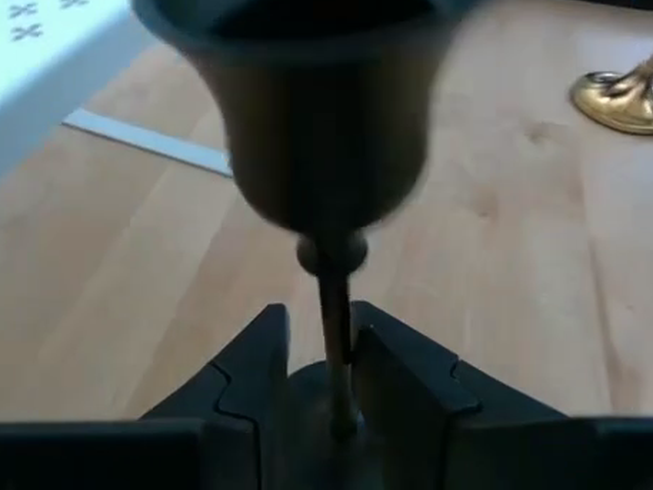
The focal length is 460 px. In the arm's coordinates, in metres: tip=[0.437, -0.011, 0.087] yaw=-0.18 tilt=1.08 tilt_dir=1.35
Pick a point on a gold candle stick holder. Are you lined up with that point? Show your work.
Gold candle stick holder: at (620, 99)
Going straight down, the gripper lands at: (284, 445)
Error right in the image: about 0.229 m
Error up in the image: about 0.216 m
Image right, in the arm's axes = (cos(yaw), sin(yaw)) = (cos(-0.18), sin(-0.18)) = (0.984, -0.179)
Image up, in the arm's axes = (-sin(yaw), cos(yaw)) = (0.179, 0.984)
Move = error right * image right + error up * image up = 0.229 * (0.984, -0.179) + 0.216 * (0.179, 0.984) = (0.264, 0.172) m
Target = tip + move = (0.437, -0.011) + (0.264, 0.172) = (0.701, 0.161) m
Length of the move = sqrt(0.264^2 + 0.172^2) = 0.315 m
Lined up (within 0.02 m)? 0.315 >= 0.02, so no
